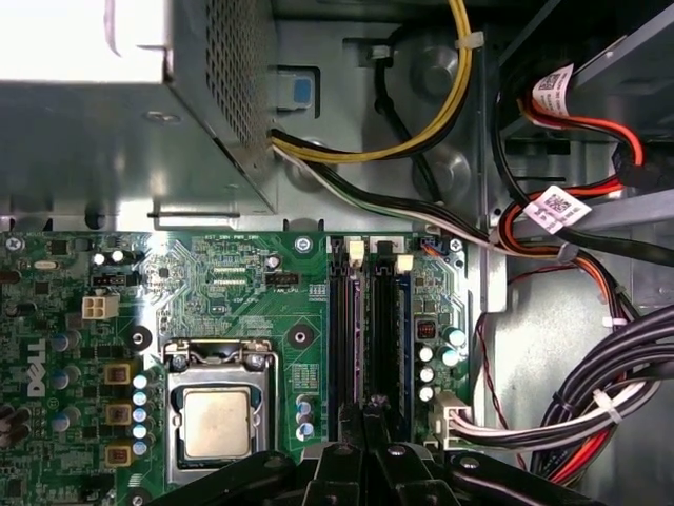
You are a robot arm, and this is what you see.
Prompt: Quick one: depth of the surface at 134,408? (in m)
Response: I'd estimate 0.188 metres.

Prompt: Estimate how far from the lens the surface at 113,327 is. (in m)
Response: Looks like 0.193 metres.

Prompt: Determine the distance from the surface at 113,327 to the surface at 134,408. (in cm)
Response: Estimated: 3.8 centimetres.

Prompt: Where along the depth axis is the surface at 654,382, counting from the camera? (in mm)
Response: Estimated at 144 millimetres.

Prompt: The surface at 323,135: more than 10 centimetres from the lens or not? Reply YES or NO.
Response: YES

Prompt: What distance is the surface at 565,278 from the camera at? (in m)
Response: Depth: 0.218 metres.

